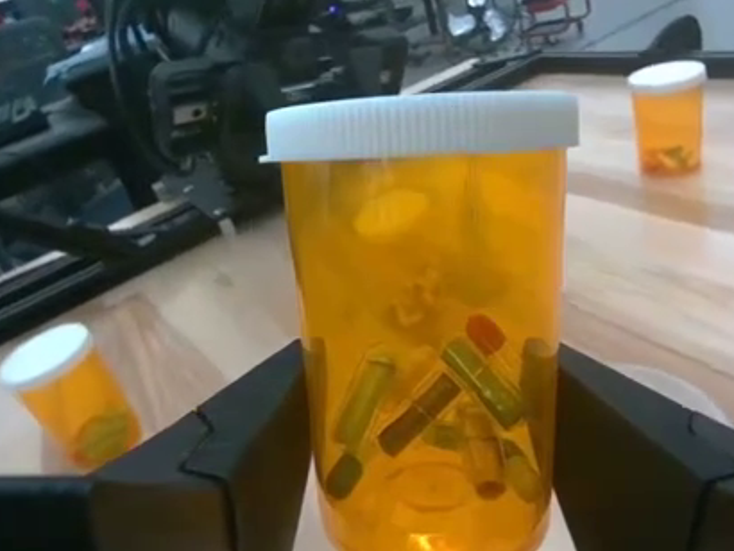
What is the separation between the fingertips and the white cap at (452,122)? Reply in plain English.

I'd put it at 0.051m.

